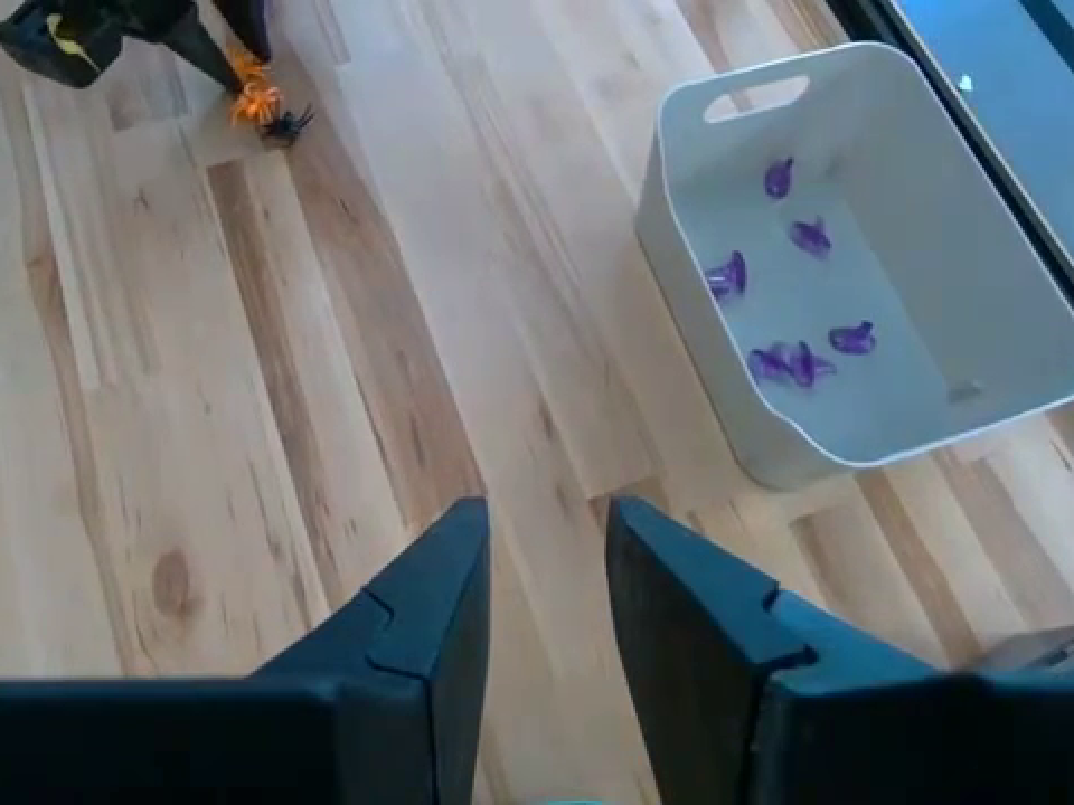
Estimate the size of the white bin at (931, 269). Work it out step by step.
Real span ~ 20.7 cm
Opposite edges: (765, 65), (933, 446)
Span in pixels = sqrt((933 - 765)**2 + (446 - 65)**2) = 416 px
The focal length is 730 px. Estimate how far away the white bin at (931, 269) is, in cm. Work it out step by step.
Depth = focal length * real span / span in pixels = 730 * 20.7 / 416 = 36.3 cm
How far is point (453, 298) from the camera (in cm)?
39.0
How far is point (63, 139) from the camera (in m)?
0.41
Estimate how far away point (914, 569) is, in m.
0.35
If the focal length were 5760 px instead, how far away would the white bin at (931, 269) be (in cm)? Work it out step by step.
Depth = focal length * real span / span in pixels = 5760 * 20.7 / 416 = 286.6 cm
